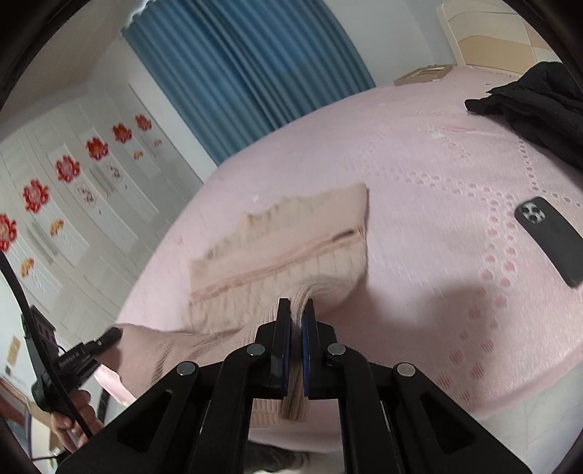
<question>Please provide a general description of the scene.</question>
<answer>The photo shows a bed covered with a pale pink sheet that has a floral pattern along its border. A beige garment is spread across the bed and hangs over its edge near the black gripper, while a dark phone and a black cloth lie to the right. Blue-grey curtains and a light-coloured wardrobe with red floral decorations stand in the background.</answer>
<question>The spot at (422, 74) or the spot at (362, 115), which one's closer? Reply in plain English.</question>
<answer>Weighing the spot at (362, 115) against the spot at (422, 74) for camera distance, the nearer is the spot at (362, 115).</answer>
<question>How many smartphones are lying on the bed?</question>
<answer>There is one smartphone lying on the bed.</answer>
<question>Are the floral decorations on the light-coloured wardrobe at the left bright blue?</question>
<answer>No, the prominent floral decorations on the wardrobe are red.</answer>
